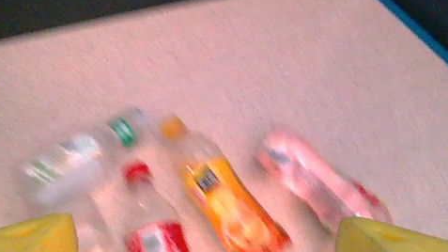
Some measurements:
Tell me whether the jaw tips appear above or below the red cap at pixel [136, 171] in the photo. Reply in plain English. In the photo, the jaw tips are below the red cap at pixel [136, 171].
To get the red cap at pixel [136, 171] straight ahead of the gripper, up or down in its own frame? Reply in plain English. For pointing at the red cap at pixel [136, 171], the required vertical shift in the gripper's frame is down.
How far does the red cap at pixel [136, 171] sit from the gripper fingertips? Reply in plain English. Measured at the fingertips, my distance to the red cap at pixel [136, 171] is 333 mm.
